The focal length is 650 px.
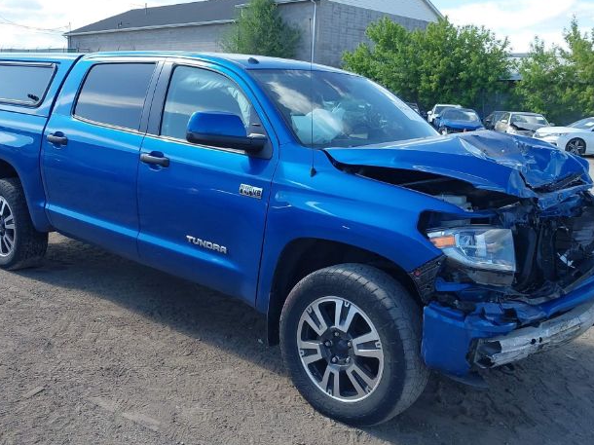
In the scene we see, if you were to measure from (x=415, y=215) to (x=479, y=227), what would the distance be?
1.10ft

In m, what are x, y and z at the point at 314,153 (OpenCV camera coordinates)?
(0.10, -0.40, 3.77)

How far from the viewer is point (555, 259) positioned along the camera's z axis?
3.84 meters

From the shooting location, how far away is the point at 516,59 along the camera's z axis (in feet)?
112

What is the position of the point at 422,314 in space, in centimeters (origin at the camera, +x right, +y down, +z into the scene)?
(64, 47, 336)

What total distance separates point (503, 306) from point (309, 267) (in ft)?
3.83

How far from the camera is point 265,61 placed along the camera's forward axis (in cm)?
458

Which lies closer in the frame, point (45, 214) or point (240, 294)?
point (240, 294)

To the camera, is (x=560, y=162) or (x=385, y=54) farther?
(x=385, y=54)

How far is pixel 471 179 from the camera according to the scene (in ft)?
10.9

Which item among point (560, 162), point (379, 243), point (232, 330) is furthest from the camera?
point (232, 330)

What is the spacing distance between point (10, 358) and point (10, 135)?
2.31 m

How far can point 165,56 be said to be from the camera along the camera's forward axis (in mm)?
4742

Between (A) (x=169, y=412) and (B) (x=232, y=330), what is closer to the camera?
(A) (x=169, y=412)

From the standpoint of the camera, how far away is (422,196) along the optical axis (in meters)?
3.32

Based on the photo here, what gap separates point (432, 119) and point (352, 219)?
23.4 metres

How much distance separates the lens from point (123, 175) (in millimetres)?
4682

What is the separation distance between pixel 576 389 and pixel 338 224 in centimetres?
198

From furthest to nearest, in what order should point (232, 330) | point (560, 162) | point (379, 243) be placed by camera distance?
1. point (232, 330)
2. point (560, 162)
3. point (379, 243)

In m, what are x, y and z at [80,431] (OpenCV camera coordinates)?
(-1.14, 1.10, 3.39)

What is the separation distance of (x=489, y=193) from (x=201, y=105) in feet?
6.63

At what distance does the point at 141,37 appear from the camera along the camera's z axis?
158ft

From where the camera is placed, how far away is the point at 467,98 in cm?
3279
